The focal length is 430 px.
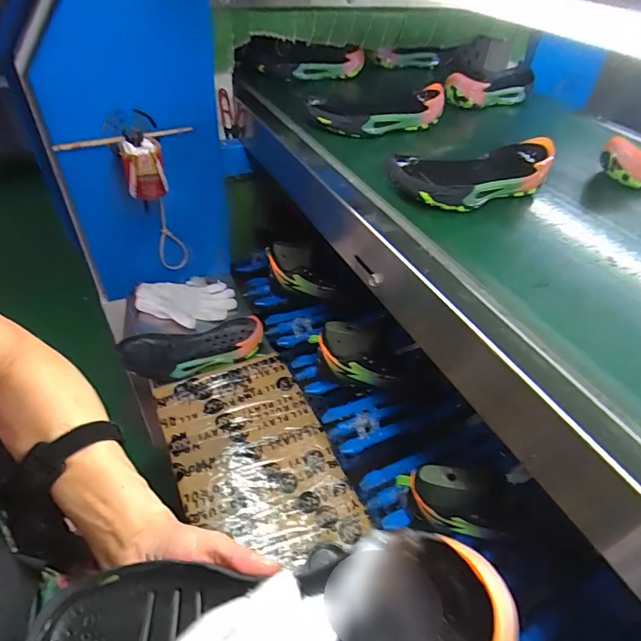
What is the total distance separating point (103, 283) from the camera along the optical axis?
907mm

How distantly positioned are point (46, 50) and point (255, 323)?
732 mm

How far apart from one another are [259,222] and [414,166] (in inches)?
22.58

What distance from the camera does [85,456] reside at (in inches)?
13.40

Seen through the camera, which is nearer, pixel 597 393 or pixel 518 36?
pixel 597 393

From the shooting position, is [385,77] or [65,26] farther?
[385,77]

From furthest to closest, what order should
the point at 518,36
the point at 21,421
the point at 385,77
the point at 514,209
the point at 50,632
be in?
1. the point at 385,77
2. the point at 518,36
3. the point at 514,209
4. the point at 21,421
5. the point at 50,632

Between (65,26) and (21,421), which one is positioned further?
(65,26)

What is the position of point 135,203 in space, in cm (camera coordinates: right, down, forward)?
(-36.1, -22.9, 83.4)

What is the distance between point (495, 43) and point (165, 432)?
3.599ft

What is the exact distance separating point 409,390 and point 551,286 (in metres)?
0.381

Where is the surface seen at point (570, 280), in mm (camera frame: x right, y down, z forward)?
(274, -44, 469)

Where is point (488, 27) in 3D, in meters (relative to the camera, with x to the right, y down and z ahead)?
(0.362, -0.634, 0.923)

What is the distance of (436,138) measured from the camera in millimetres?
780

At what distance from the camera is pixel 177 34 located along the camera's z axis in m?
0.759

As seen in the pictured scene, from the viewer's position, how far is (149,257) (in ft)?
2.987

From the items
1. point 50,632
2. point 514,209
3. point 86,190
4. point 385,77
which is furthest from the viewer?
point 385,77

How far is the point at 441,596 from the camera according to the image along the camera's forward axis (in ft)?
0.770

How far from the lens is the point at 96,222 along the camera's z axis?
836 millimetres

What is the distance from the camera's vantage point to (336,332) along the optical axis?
0.781m

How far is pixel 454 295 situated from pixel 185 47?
2.234 feet

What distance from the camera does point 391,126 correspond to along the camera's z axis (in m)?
0.729

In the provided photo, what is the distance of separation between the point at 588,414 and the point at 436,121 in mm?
593
